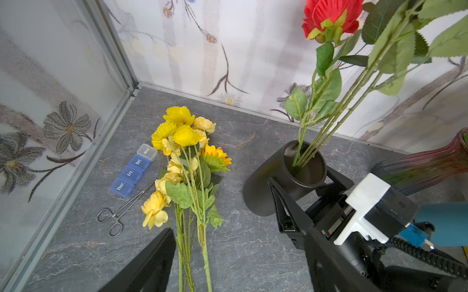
Question: The black vase near (301, 184) vs the blue pill box near (122, 187), closer to tool tip?
Answer: the black vase

